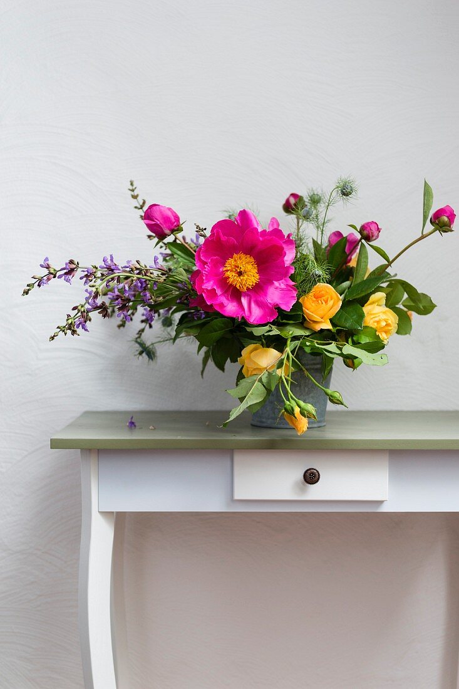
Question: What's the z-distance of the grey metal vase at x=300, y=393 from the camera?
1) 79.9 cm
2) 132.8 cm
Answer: 2) 132.8 cm

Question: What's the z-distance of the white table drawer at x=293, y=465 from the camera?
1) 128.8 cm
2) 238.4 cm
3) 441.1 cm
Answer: 1) 128.8 cm

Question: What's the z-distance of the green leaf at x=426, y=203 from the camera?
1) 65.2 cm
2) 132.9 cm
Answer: 2) 132.9 cm

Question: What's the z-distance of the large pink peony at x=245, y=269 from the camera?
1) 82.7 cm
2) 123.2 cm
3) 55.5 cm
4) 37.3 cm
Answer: 2) 123.2 cm

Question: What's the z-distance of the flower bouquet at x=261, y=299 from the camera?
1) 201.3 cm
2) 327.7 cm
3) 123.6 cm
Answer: 3) 123.6 cm

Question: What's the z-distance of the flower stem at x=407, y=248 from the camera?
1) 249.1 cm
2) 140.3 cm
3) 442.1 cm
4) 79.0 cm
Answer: 2) 140.3 cm

